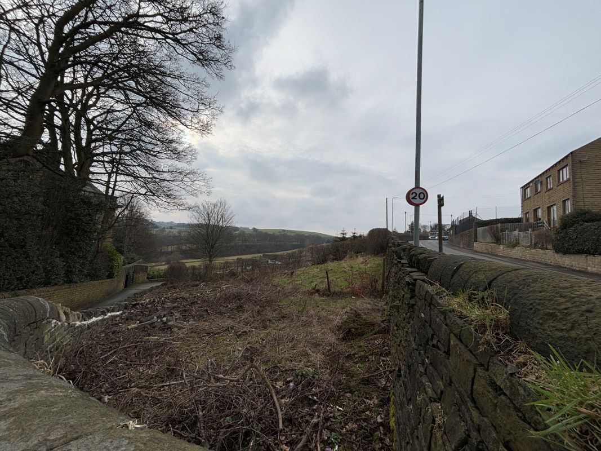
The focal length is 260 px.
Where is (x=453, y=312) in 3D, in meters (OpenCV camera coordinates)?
(1.03, 0.59, 1.74)

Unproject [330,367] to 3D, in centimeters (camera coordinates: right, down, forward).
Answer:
(54, 250, 454)

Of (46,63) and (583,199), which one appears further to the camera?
(583,199)

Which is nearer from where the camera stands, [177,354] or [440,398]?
[440,398]

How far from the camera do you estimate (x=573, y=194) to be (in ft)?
57.2

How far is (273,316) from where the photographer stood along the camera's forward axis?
8109 millimetres

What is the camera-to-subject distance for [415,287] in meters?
3.17

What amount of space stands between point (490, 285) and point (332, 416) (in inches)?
113

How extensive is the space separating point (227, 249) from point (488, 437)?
29.7 meters

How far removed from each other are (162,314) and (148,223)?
15.4 m

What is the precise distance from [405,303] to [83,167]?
12.9 m

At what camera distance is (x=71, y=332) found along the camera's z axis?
4.79 metres

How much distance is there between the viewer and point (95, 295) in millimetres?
11516

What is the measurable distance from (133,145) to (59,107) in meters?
2.30

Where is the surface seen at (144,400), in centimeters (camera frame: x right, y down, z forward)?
(-217, 243, 358)

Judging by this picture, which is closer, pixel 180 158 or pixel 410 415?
pixel 410 415

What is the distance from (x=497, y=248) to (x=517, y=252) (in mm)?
3591

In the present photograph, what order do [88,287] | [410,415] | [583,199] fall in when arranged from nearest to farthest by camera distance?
[410,415] < [88,287] < [583,199]

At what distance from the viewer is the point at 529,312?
1.24 metres

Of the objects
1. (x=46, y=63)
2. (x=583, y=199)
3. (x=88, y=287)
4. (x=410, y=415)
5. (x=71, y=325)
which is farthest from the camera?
(x=583, y=199)

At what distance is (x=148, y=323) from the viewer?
7203mm

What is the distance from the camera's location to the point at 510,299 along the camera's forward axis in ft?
4.60

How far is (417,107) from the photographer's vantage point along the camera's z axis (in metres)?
8.52
